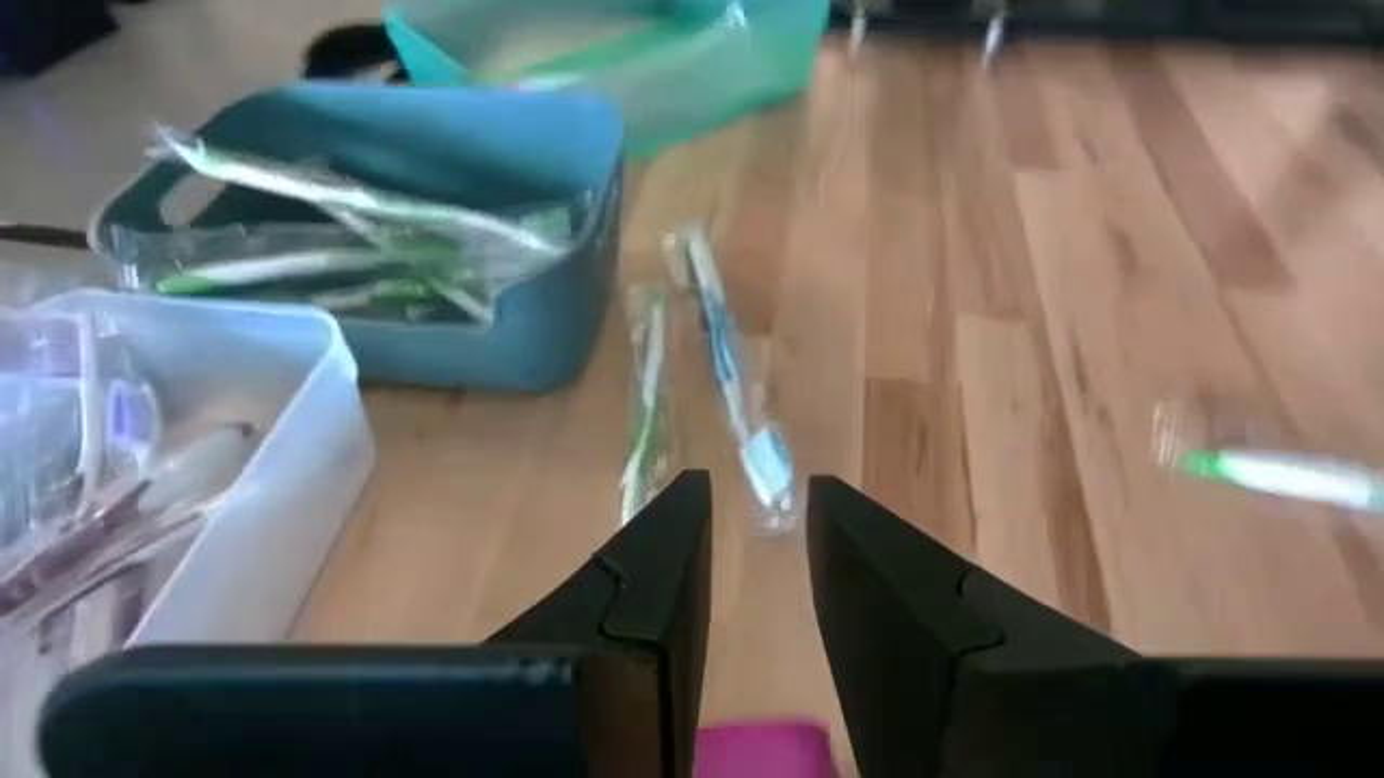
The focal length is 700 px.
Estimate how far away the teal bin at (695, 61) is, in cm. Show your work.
Physical size ≈ 27.2 cm
Edges: (411, 78), (807, 78)
Size in the image = 807 − 411 = 396 px
Depth = focal length × physical size ÷ size in the image = 700 × 27.2 ÷ 396 = 48.1 cm
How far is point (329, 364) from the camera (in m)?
0.25
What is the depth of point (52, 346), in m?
0.25
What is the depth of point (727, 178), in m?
0.44
